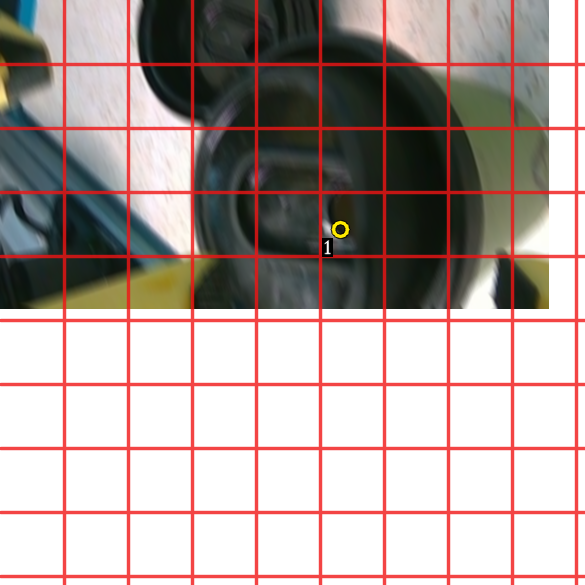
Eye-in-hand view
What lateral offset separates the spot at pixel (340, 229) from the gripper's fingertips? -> left by 0.5 cm
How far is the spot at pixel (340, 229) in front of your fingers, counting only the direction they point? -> approx. 2.5 cm
